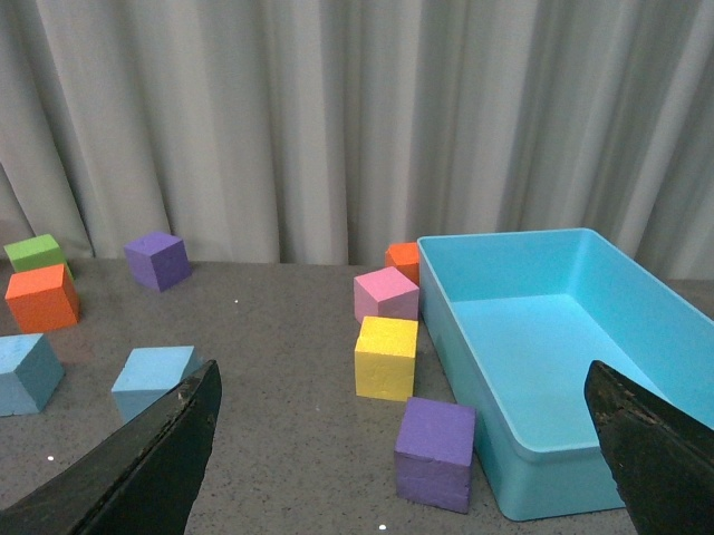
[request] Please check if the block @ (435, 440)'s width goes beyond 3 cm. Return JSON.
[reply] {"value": true}
